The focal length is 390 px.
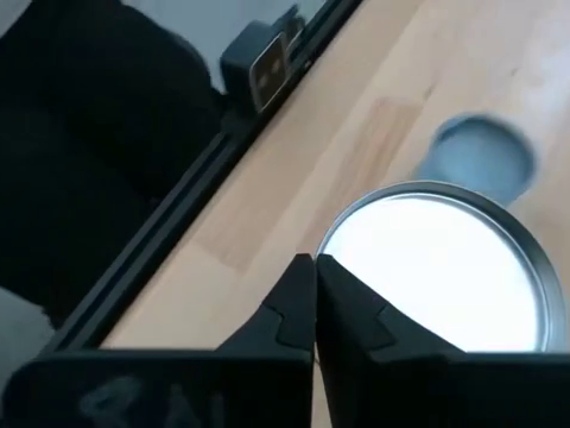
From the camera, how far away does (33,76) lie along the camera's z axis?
0.400 metres

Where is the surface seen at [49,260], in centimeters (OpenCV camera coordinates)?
(-24.8, 4.9, 39.8)

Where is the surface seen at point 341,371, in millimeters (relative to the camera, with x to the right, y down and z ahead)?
(11, 30, 74)

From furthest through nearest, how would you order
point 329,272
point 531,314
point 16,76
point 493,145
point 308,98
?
point 16,76 > point 308,98 > point 493,145 > point 531,314 > point 329,272

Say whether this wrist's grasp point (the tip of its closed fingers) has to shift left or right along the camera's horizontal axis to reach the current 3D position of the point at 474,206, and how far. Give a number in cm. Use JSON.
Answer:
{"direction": "right", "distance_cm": 5.2}

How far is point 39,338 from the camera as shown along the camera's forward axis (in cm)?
90.4

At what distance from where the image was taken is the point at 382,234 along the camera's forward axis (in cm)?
12.0

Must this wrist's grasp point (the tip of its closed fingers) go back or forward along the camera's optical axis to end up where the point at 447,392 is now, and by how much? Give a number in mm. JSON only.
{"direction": "back", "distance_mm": 70}

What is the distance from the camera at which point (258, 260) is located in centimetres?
24.9

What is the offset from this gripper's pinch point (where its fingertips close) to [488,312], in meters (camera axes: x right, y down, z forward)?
(0.053, 0.011, 0.007)

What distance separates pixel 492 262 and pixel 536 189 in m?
0.183

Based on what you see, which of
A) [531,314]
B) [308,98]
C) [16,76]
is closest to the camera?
[531,314]

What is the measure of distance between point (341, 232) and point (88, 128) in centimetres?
38.3

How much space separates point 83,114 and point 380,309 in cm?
42.5

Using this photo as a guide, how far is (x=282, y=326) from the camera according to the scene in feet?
0.217

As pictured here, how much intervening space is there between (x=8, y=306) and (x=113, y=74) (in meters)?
0.839

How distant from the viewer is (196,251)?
0.254 metres

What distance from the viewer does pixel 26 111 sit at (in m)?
0.402

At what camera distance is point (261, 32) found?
0.260m

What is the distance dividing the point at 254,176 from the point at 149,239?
0.085 metres

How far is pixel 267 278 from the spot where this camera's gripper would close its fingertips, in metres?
0.137

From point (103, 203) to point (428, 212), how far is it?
37.0 centimetres

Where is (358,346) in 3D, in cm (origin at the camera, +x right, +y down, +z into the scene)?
(1.2, 2.2, 6.4)

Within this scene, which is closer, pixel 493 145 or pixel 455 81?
pixel 493 145

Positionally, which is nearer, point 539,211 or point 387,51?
point 539,211

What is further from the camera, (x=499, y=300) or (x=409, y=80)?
(x=409, y=80)

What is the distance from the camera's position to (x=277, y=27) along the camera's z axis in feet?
0.860
